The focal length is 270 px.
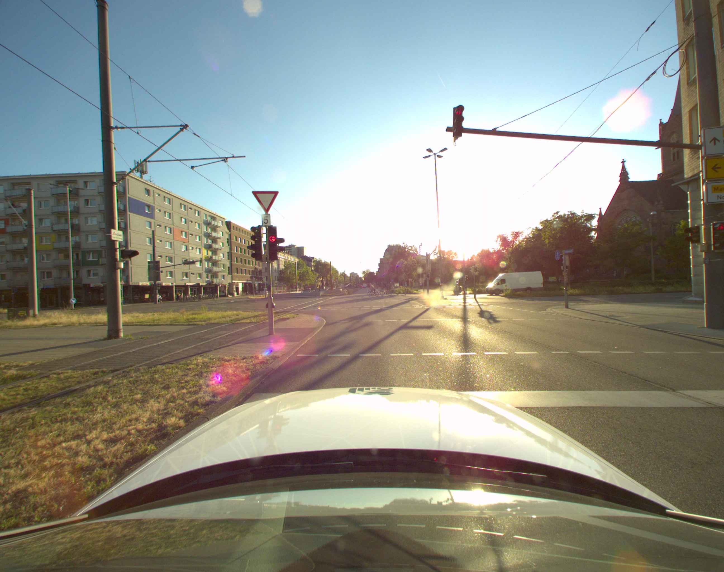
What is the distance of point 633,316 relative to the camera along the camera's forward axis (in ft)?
36.9

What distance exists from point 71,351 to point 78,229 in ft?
175

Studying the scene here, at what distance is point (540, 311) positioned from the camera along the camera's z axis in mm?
14954

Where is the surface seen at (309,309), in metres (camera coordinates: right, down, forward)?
(-3.97, 1.70, 18.57)

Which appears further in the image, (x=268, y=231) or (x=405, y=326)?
(x=405, y=326)

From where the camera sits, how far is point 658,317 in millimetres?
10578

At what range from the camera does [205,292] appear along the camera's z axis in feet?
219

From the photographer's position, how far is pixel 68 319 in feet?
43.1

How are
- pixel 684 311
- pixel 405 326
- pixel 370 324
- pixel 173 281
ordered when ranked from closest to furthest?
pixel 405 326
pixel 370 324
pixel 684 311
pixel 173 281

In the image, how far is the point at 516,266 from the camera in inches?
2872

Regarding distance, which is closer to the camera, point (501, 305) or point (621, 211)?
point (501, 305)

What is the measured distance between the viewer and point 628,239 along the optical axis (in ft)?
137

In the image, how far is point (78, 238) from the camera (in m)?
43.7

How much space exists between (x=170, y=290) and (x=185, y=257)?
775cm

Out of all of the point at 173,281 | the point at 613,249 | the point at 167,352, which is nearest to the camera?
the point at 167,352

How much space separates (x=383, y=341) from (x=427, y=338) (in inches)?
50.8

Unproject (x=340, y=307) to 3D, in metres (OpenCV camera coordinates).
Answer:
(-1.90, 1.66, 19.43)

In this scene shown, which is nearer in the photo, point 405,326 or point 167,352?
point 167,352

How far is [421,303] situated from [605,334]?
538 inches

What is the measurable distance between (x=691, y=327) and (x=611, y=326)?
1957 mm

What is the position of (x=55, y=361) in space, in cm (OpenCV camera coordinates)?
(-716, 175, 623)

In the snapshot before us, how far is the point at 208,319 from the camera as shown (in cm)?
1317

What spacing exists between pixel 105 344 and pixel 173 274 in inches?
2128
